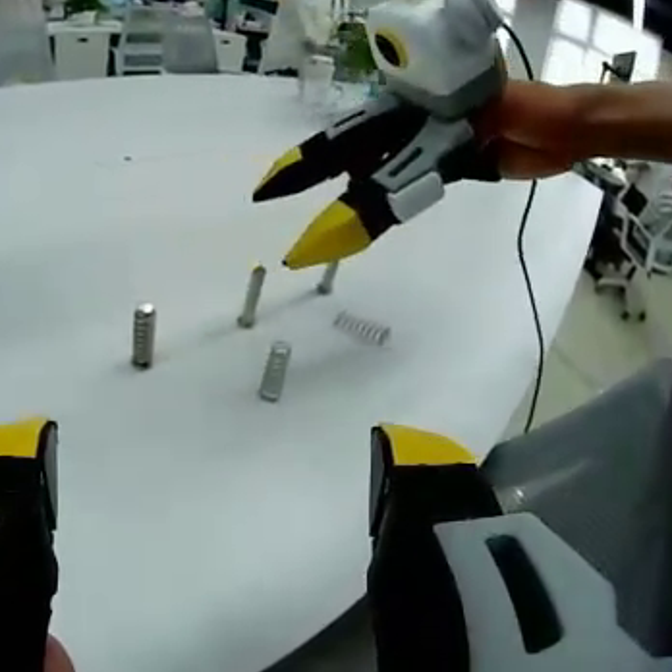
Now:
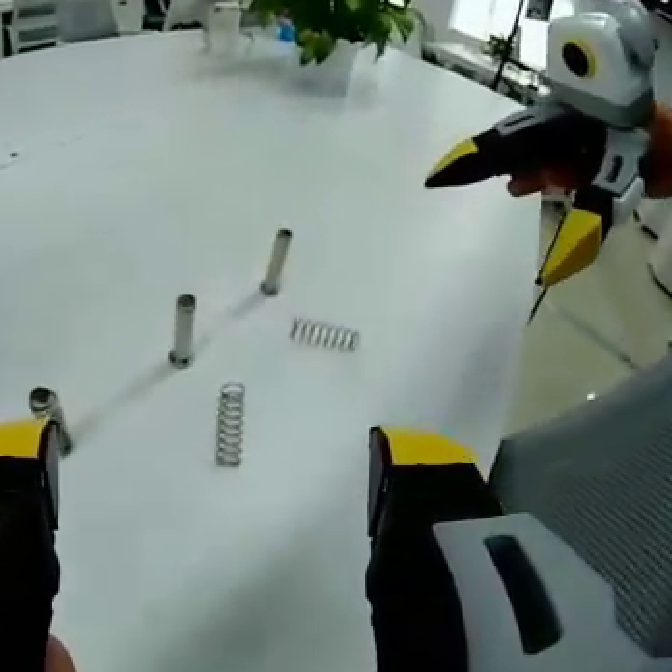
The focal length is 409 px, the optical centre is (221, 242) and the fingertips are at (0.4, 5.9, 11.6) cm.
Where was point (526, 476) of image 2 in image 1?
[522, 467]
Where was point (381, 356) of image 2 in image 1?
[406, 351]
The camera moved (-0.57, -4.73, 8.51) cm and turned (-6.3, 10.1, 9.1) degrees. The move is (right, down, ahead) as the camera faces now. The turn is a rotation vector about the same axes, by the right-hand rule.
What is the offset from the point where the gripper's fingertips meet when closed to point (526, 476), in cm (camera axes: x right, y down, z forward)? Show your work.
Match in image 1: (522, 467)
Lens distortion: too large to triangulate
Depth by eye ≈ 18.6 cm
Right of the camera ≈ 20.8 cm
Down from the camera ≈ 16.0 cm
From the fingertips = (right, down, depth) - fingertips = (20.8, 16.0, 18.6) - (0.4, 5.9, 11.6) = (20.4, 10.1, 7.0) cm
Is that point where the fingertips would close? no
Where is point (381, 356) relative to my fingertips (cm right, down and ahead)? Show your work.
Match in image 1: (406, 351)
Lens distortion: noticeable, but triangulation still works here
Corrected for the turn = (406, 351) rotated by (6.3, -10.1, -9.1) degrees = (332, 276)
Parallax in y = 276 - 356 = -80 px
Pixels from centre = 276 - 242 = 34 px
Depth = (focal length * move down - pixels from centre * move ahead) / parallax = (409 * (-4.73) - 34 * 8.51) / (-80) = (-1934.57 - 289.34) / (-80) = -2223.91 / (-80) = 27.8 cm
Right of the camera ≈ 11.8 cm
Down from the camera ≈ 8.4 cm
From the fingertips = (right, down, depth) - fingertips = (11.8, 8.4, 27.8) - (0.4, 5.9, 11.6) = (11.4, 2.5, 16.2) cm
Is that point where the fingertips would close? no
